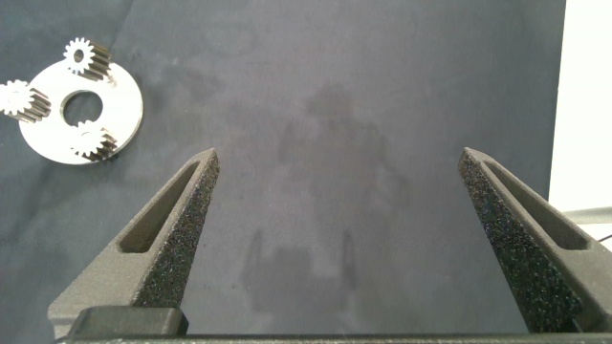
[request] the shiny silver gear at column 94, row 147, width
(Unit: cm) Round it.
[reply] About 4 cm.
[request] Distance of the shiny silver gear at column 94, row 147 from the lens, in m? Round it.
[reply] About 0.35 m.
